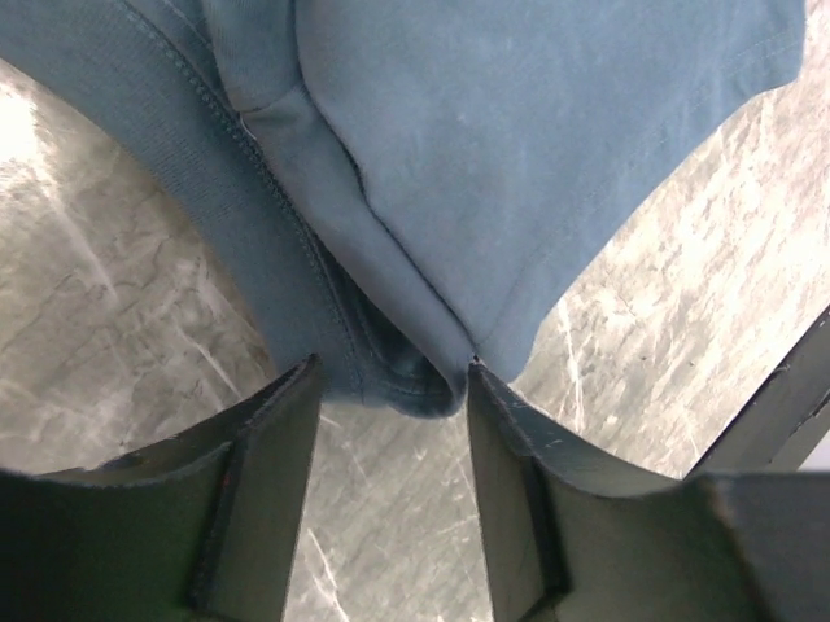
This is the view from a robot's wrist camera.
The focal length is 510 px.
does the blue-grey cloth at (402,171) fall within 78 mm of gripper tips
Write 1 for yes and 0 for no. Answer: 1
